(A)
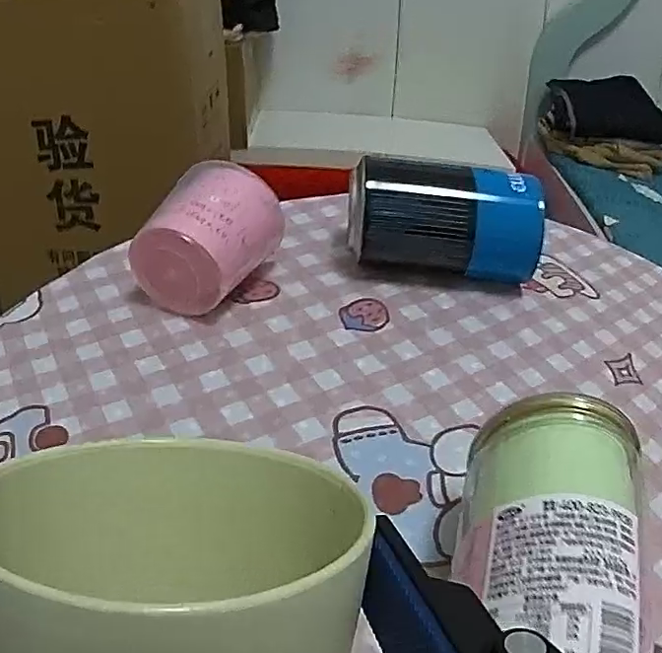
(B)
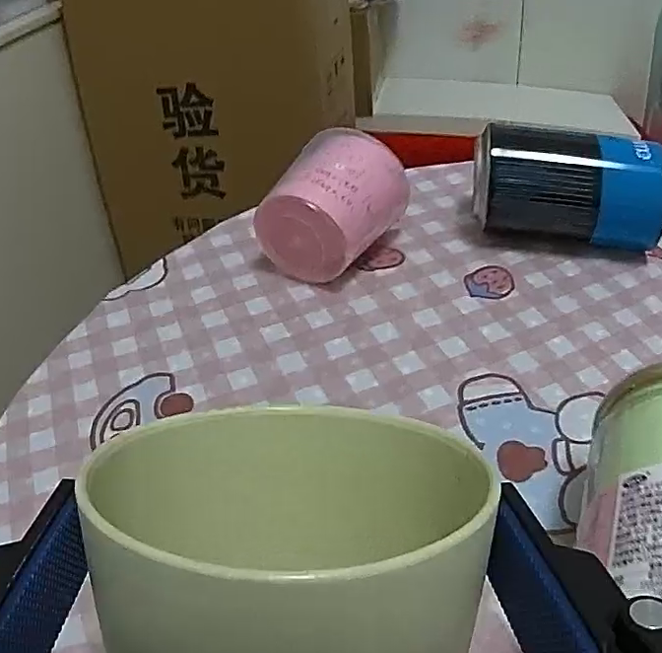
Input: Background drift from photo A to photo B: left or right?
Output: Right
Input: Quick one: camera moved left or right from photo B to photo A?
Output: Right
